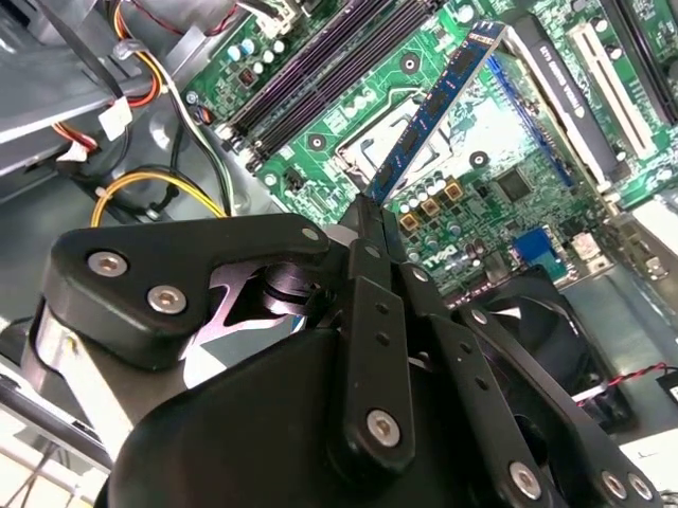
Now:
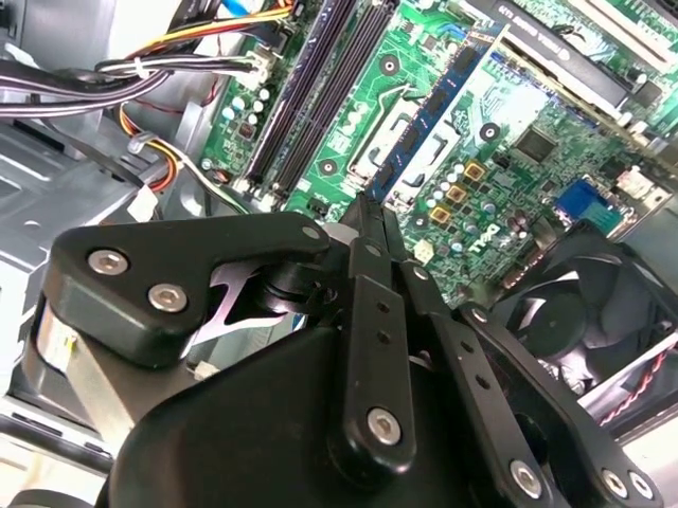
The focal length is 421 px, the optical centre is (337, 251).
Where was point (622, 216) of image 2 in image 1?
[567, 271]
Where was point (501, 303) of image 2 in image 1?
hidden
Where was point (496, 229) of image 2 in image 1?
[453, 250]
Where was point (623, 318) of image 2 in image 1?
[553, 362]
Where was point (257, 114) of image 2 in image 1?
[264, 65]
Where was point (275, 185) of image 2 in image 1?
[258, 143]
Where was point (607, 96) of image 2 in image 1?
[600, 161]
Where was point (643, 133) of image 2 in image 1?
[616, 204]
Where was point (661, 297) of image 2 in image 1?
[594, 352]
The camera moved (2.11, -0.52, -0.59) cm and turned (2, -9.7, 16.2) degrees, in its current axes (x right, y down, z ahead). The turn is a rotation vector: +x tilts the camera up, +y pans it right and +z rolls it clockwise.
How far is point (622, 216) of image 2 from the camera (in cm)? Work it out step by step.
In image 1: (567, 271)
Lens distortion: small
Corrected for the turn = (567, 271) rotated by (-2, 9.7, -16.2) degrees = (667, 205)
Disparity in x = 667 − 622 = 45 px
Pixels from centre = 667 − 337 = 330 px
Depth = (focal length × move right − pixels from centre × move ahead) / disparity = (421 × 2.11 − 330 × (-0.59)) / 45 = (888.31 − (-194.7)) / 45 = 1083.01 / 45 = 24.1 cm
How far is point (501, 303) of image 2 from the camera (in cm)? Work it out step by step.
In image 1: hidden, so can't triangulate
Depth ≈ 26.3 cm
